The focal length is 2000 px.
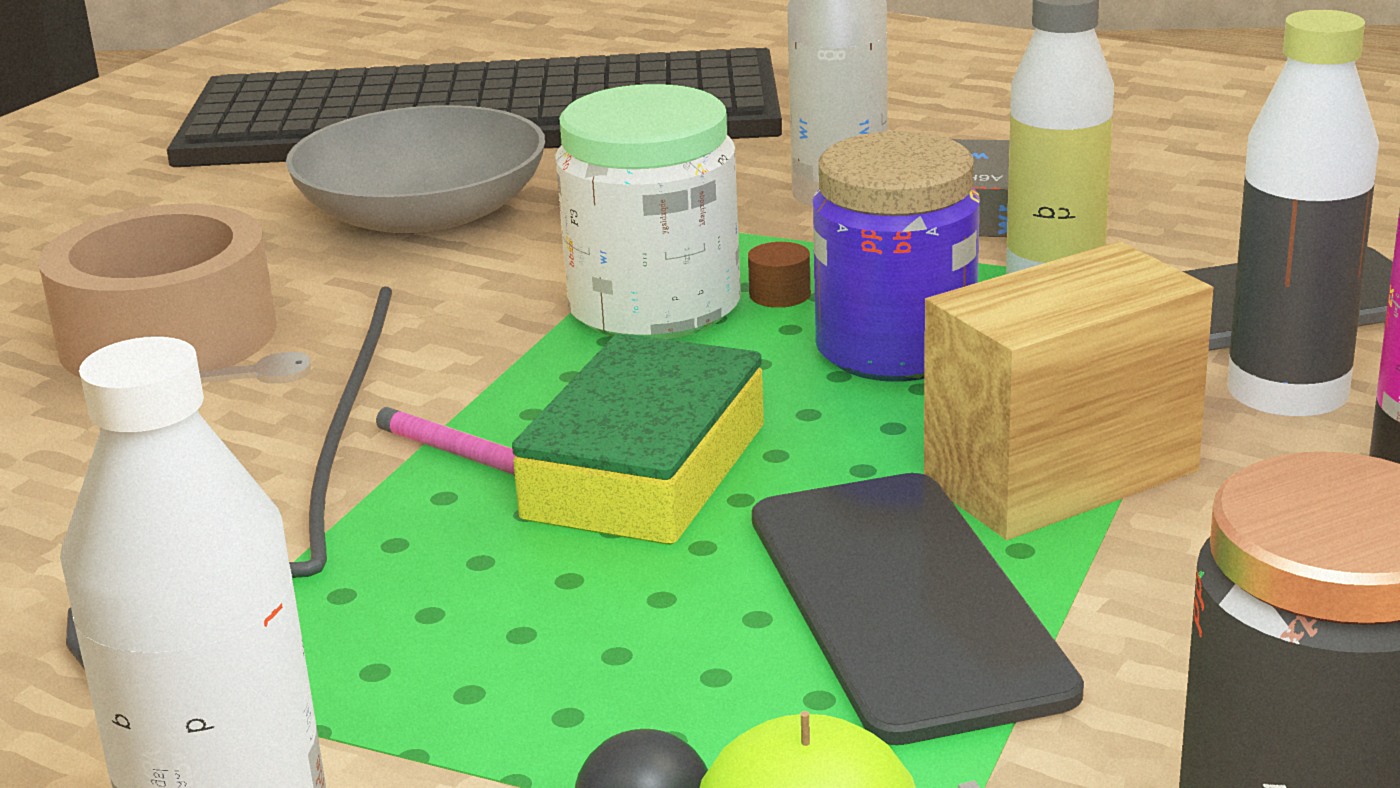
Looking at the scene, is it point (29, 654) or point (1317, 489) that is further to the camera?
point (29, 654)

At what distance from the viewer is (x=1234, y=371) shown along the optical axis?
2.811ft

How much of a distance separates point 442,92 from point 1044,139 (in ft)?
1.423

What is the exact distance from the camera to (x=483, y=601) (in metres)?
0.744

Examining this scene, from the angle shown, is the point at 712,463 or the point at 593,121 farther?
the point at 593,121

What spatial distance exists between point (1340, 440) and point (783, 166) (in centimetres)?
40.2

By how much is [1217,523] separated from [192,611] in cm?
27.0

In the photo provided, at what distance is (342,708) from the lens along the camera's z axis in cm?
68.8

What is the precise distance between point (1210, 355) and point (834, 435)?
7.20 inches

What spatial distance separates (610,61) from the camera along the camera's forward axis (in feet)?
4.122

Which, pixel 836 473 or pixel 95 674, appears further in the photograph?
pixel 836 473

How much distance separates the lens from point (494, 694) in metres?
0.691

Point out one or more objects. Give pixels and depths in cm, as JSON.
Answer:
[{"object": "sponge", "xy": [639, 438], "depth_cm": 77.6}]

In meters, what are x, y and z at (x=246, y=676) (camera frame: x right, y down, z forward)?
(-0.124, 0.077, 0.549)

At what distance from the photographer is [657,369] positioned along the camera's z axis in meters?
0.828

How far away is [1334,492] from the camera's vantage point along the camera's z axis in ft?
1.721

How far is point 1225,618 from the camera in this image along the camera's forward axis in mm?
514

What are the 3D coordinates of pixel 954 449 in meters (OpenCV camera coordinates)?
(0.099, 0.022, 0.780)
